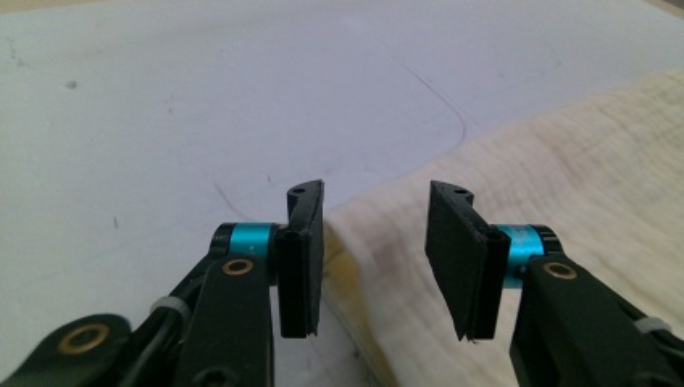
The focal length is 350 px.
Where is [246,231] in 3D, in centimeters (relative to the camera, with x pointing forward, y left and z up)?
(7.9, 2.2, -0.9)

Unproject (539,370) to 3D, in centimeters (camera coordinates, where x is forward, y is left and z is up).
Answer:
(6.3, -3.6, -3.2)

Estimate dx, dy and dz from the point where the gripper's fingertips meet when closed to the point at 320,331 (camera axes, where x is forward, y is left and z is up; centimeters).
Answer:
(1.4, 1.8, -4.3)

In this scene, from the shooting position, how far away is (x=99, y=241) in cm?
13.9

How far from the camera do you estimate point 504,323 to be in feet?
0.401

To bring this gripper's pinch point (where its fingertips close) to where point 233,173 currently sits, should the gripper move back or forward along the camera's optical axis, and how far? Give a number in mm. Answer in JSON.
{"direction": "forward", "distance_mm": 53}

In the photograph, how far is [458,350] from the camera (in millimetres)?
110

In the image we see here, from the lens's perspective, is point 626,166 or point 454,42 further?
point 454,42

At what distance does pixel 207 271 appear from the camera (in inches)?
2.55

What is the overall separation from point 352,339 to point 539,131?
17.3 cm

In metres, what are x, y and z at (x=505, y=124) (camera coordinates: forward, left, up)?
(0.214, -0.100, 0.042)

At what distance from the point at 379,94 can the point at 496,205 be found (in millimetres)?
97

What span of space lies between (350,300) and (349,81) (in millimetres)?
144

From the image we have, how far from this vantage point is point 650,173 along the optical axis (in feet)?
0.663

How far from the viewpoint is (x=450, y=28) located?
11.13 inches

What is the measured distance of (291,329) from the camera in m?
0.077

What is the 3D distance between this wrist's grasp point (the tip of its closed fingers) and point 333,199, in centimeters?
5.3

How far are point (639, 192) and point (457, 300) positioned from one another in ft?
0.583

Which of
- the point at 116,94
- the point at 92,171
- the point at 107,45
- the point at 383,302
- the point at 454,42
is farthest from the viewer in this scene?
the point at 454,42

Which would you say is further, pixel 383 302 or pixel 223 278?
pixel 383 302

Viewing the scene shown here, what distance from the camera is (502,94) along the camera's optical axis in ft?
0.768

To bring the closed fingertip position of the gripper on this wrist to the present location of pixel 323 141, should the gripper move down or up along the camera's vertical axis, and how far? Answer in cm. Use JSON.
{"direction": "up", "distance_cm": 3.5}

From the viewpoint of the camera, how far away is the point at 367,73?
23.1cm

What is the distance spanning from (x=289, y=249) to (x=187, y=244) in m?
0.087

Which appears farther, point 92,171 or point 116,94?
point 116,94

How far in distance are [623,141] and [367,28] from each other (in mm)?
190

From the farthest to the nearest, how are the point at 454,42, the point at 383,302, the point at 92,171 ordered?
the point at 454,42 → the point at 92,171 → the point at 383,302
